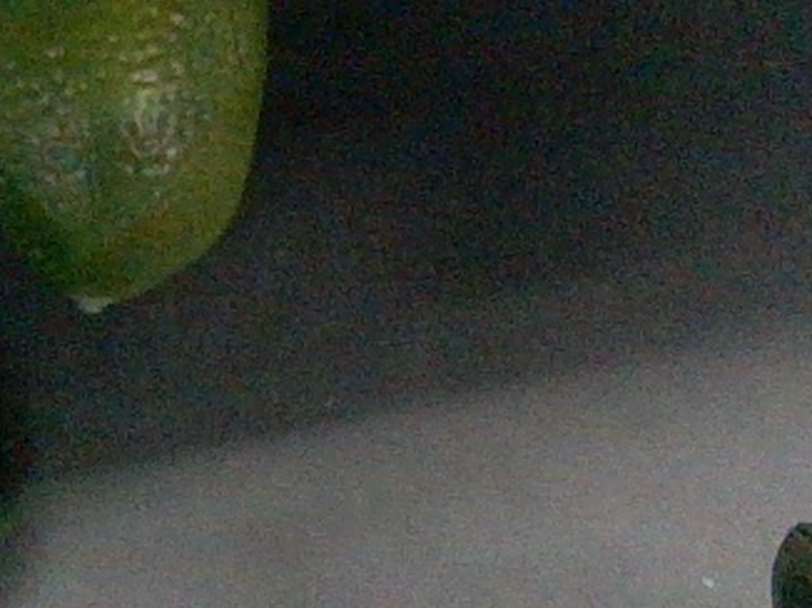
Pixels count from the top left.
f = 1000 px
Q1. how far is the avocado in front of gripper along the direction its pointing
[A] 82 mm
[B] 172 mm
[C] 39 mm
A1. A

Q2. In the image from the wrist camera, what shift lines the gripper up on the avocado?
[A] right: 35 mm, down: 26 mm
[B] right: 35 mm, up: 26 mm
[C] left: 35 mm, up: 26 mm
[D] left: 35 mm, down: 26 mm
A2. C

